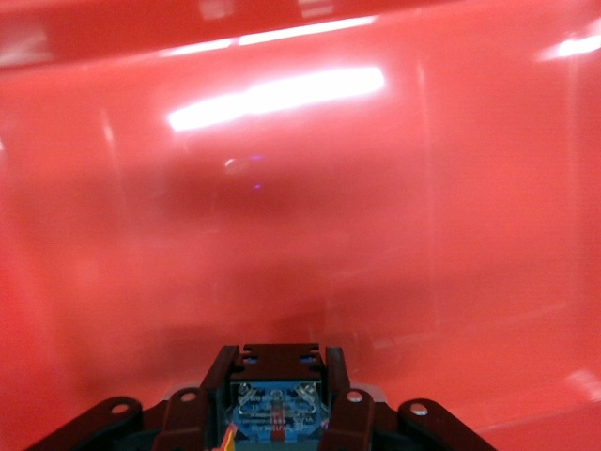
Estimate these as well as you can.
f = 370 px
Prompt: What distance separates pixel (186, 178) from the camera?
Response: Close to 15.6 cm.

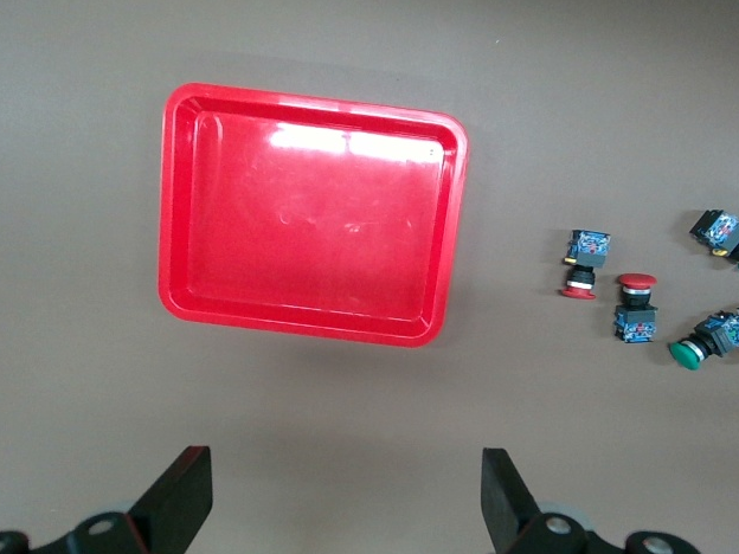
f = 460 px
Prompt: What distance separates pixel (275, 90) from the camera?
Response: Close to 51.2 cm.

